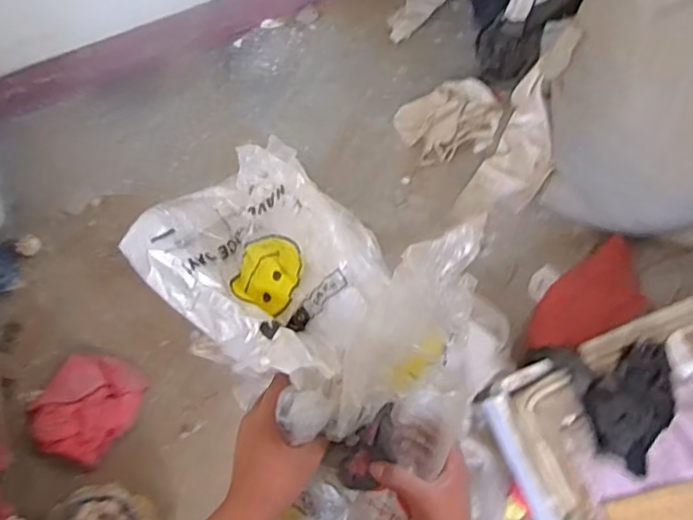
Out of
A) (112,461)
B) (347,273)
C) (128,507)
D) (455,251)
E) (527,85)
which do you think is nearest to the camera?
(455,251)

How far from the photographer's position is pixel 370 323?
0.499m

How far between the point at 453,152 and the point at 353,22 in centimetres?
54.4

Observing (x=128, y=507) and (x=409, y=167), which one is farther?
(x=409, y=167)

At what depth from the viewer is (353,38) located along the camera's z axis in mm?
1840

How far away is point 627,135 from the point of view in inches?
56.69

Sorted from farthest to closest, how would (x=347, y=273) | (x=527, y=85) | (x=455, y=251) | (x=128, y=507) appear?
(x=527, y=85), (x=128, y=507), (x=347, y=273), (x=455, y=251)

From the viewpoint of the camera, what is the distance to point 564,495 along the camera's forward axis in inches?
45.36

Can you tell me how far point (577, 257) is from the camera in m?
1.615

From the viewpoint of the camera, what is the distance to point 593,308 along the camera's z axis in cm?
159.8

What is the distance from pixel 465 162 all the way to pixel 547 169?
0.240 meters

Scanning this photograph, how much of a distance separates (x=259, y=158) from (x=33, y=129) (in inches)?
52.06

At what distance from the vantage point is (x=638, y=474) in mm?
1169

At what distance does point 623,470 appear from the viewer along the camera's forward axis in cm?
116.1

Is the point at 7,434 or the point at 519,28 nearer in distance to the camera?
the point at 7,434

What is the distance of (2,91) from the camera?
1605mm

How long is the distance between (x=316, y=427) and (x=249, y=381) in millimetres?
136

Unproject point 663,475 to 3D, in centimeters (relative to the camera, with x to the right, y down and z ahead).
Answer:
(62.1, 42.2, 116.7)

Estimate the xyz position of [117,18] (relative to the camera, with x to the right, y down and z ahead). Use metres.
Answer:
(-0.678, -0.715, 1.666)

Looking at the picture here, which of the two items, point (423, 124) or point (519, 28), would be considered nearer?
point (519, 28)

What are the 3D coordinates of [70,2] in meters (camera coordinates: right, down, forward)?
(-0.772, -0.719, 1.564)

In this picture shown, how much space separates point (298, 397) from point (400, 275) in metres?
0.155

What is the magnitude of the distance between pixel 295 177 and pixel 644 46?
1062 mm
